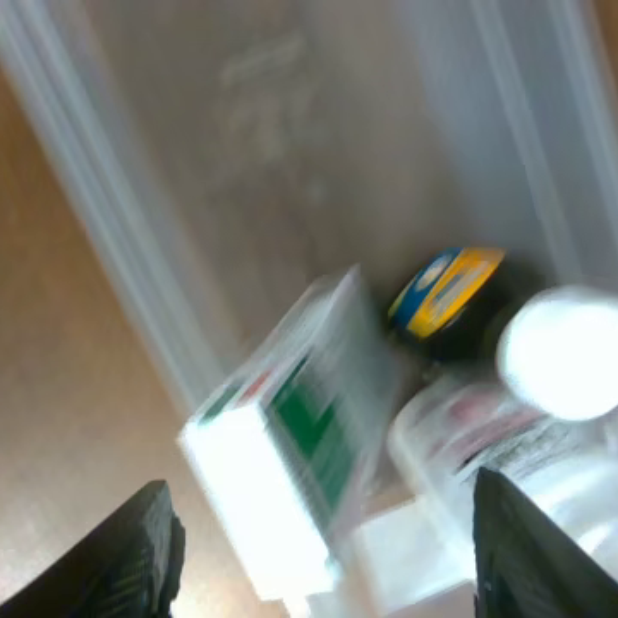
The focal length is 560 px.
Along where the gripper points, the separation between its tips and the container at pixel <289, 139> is 17.2 cm.
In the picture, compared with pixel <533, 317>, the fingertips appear lower.
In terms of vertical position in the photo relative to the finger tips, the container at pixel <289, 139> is further up.
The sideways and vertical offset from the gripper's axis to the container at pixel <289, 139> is 0.6 cm to the left and 3.8 cm up.
